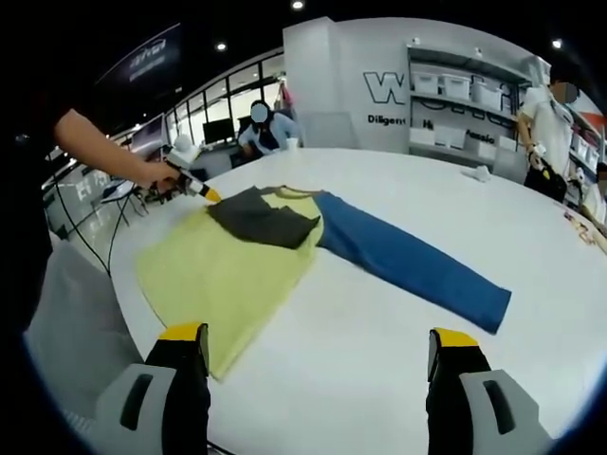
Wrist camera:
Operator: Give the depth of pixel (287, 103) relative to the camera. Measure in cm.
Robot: It's roughly 228.9 cm from the lens.
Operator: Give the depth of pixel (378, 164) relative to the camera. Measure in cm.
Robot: It's roughly 73.2 cm from the lens.
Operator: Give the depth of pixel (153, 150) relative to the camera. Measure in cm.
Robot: It's roughly 59.7 cm from the lens.
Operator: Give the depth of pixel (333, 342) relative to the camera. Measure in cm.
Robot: It's roughly 17.9 cm from the lens.
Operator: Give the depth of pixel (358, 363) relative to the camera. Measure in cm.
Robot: It's roughly 15.7 cm from the lens.
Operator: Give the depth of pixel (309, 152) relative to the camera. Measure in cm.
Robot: It's roughly 104.7 cm from the lens.
